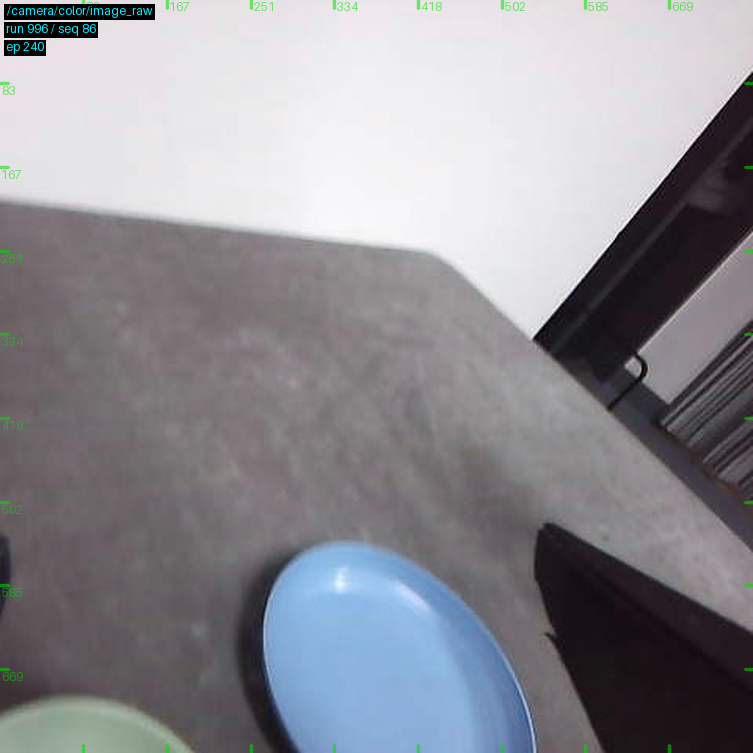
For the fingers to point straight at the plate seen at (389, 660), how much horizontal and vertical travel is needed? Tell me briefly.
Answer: Slide 7.7 centimeters right and 28.0 centimeters down.
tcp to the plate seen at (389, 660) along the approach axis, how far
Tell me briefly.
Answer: Approx. 28.5 centimeters.
